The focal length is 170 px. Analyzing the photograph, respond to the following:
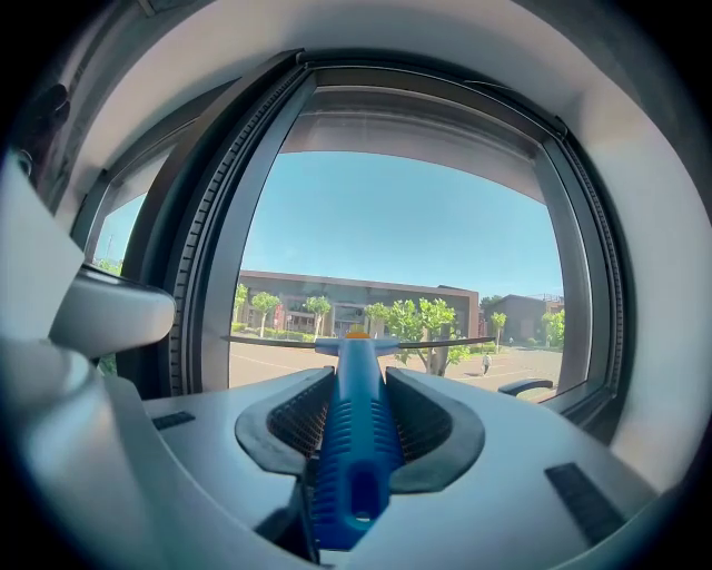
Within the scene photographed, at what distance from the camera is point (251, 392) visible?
0.056 meters

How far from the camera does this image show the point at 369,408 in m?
0.071

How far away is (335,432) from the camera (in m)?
0.057

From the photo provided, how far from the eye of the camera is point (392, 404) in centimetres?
8.4

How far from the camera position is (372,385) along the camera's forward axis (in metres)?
0.088

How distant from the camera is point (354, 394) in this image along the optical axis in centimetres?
8.0
